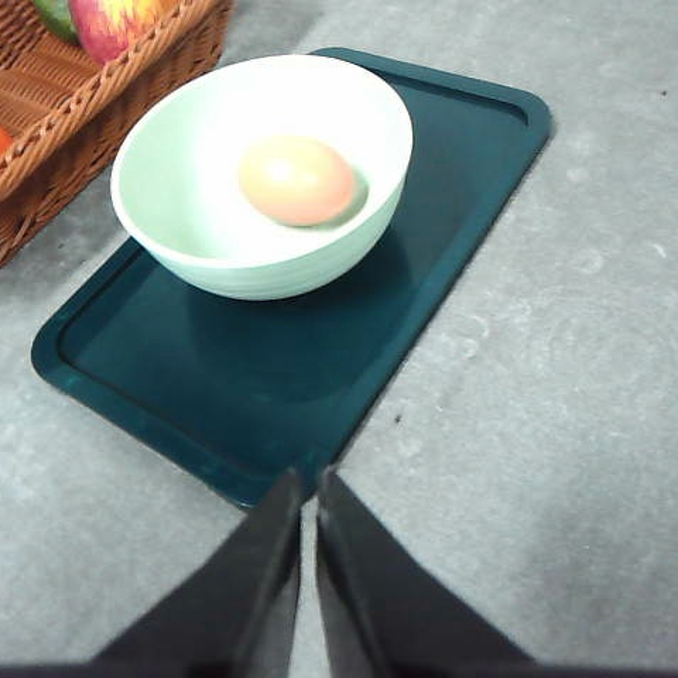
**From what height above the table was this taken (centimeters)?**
About 24.9 cm

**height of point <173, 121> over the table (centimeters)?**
About 5.5 cm

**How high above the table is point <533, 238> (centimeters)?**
About 0.0 cm

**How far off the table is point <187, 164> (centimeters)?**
About 3.7 cm

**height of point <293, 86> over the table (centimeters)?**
About 5.1 cm

